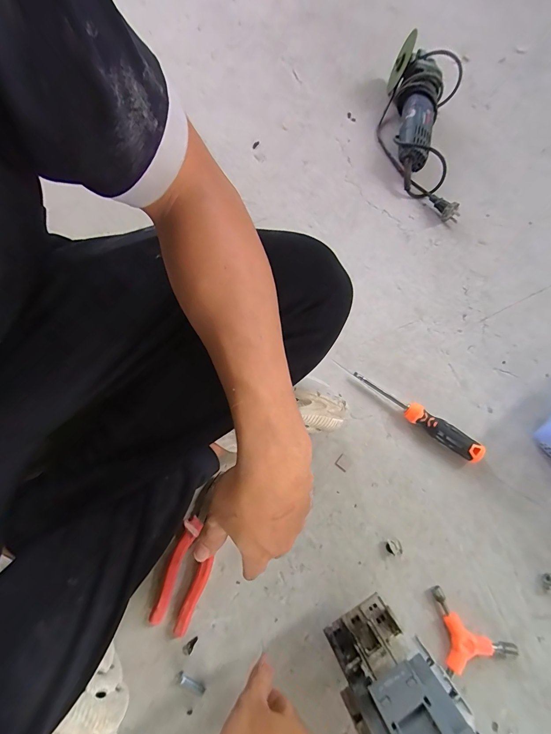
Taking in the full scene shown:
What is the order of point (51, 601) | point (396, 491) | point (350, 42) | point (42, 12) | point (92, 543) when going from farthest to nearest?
point (350, 42)
point (396, 491)
point (92, 543)
point (51, 601)
point (42, 12)

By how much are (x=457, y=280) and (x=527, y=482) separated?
32.7cm

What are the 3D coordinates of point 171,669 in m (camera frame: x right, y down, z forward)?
(-0.121, 0.351, 0.394)

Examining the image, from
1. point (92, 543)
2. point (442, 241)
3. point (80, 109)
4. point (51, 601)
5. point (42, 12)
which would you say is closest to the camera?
point (42, 12)

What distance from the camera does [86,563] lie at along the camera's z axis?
314 mm

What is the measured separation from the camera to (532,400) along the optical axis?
508mm

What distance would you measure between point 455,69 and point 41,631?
39.82 inches

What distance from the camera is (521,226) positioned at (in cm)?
62.1

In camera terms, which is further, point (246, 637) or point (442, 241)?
point (442, 241)

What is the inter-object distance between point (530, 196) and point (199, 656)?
0.93 metres

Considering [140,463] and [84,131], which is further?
[140,463]

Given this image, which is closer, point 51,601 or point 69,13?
point 69,13

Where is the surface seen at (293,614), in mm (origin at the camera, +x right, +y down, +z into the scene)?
(22, 303, 415)

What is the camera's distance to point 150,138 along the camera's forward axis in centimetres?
22.6

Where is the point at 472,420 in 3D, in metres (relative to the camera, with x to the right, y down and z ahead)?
(0.288, 0.078, 0.496)

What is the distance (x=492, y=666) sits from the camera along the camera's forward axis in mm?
400

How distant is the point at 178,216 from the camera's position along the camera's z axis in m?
0.26

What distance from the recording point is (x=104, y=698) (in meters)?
0.33

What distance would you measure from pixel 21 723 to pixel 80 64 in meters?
0.42

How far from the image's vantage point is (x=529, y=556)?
0.44 meters

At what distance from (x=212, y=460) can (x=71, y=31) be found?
388mm

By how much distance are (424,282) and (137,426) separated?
496 millimetres

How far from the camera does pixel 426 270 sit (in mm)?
581
